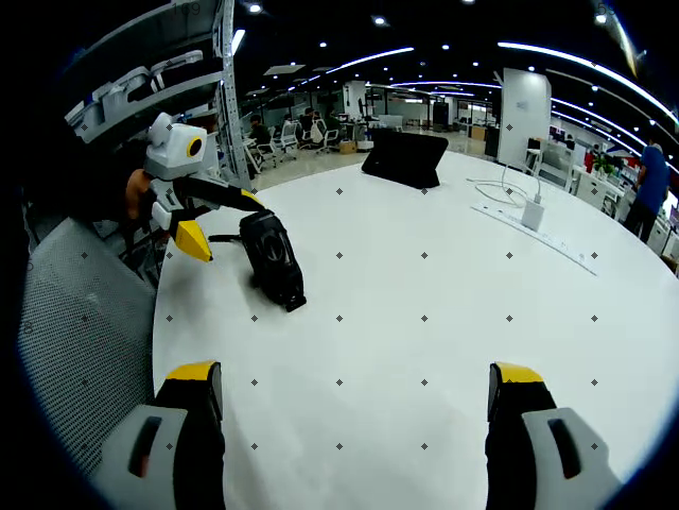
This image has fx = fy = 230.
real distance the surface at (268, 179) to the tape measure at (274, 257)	364.1 centimeters
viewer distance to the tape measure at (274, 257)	21.3 centimeters
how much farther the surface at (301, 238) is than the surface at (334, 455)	23.1 centimeters
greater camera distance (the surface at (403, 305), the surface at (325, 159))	The surface at (325, 159)
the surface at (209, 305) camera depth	23.8 centimeters
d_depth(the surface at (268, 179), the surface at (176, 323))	315.0 centimeters
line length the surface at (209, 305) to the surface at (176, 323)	5.3 centimeters
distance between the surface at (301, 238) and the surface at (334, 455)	29.3 centimeters
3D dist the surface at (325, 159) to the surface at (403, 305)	435.9 centimeters
